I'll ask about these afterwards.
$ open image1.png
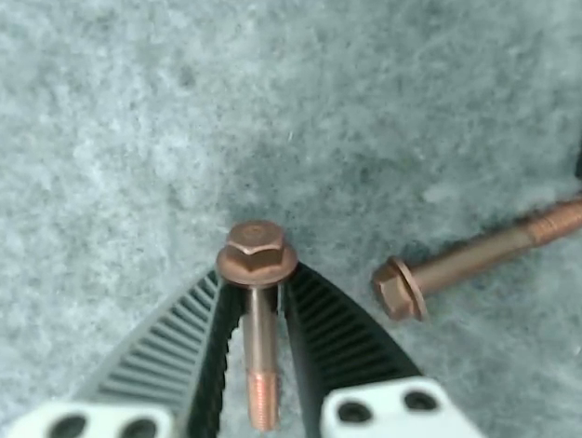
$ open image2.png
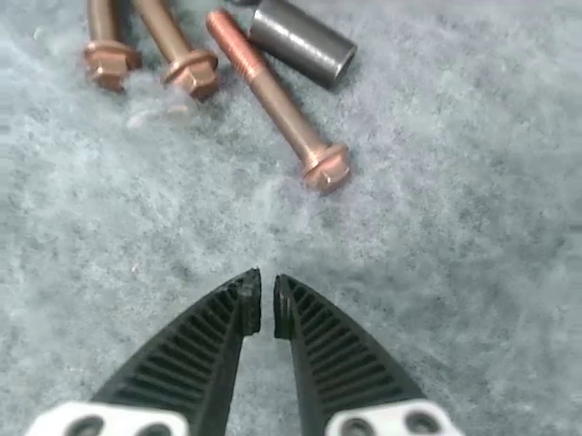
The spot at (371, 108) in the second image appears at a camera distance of 15 cm.
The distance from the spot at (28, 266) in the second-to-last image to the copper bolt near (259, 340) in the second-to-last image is 8 cm.
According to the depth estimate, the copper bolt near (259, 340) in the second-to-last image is 12 cm from the camera.
